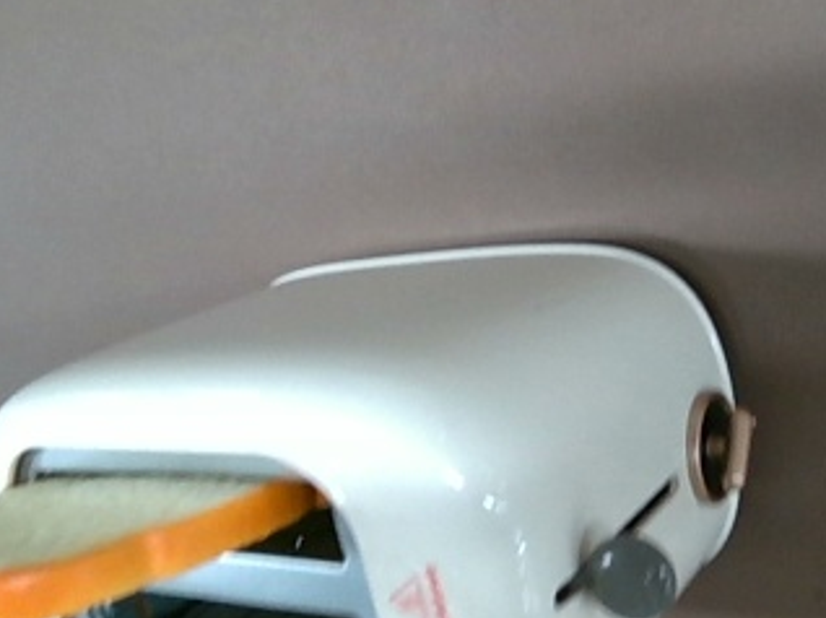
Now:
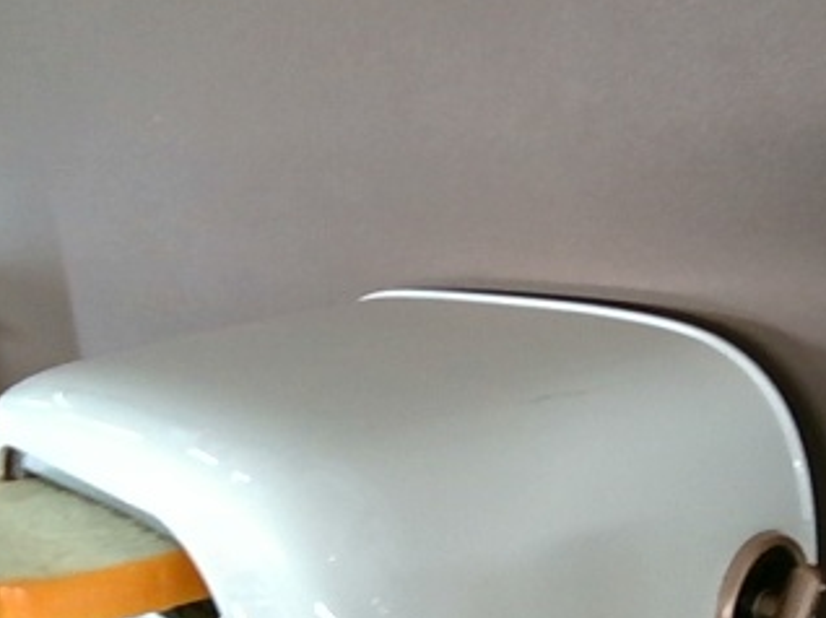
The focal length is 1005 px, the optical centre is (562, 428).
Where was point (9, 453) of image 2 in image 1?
[24, 456]
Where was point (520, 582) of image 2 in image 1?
[574, 439]
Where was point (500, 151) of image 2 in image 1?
[393, 132]
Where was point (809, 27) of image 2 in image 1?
[664, 1]
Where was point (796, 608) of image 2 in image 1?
[740, 440]
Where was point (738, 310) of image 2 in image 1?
[635, 230]
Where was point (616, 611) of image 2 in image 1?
[632, 456]
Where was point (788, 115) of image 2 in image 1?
[656, 71]
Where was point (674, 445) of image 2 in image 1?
[635, 332]
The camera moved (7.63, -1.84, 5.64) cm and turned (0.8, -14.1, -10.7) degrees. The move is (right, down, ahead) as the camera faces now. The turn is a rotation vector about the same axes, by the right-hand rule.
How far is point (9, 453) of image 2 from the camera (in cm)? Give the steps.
Same point in image 1: (24, 456)
Lens distortion: small
With the camera's turn undone = (24, 456) rotated by (-0.8, 14.1, 10.7) degrees = (312, 397)
Parallax in x = 312 - 9 = 303 px
Pixels from centre = 312 - 562 = -250 px
Depth = (focal length × move right - pixels from centre × move ahead) / parallax = (1005 × 7.63 - (-250) × 5.64) / 303 = (7668.15 - (-1410)) / 303 = 9078.15 / 303 = 30.0 cm
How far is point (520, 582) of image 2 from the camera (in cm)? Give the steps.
Same point in image 1: (574, 439)
Lens distortion: small
With the camera's turn undone = (574, 439) rotated by (-0.8, 14.1, 10.7) degrees = (822, 479)
Parallax in x = 822 - 520 = 302 px
Pixels from centre = 822 - 562 = 260 px
Depth = (focal length × move right - pixels from centre × move ahead) / parallax = (1005 × 7.63 - 260 × 5.64) / 302 = (7668.15 - 1466.4) / 302 = 6201.75 / 302 = 20.5 cm
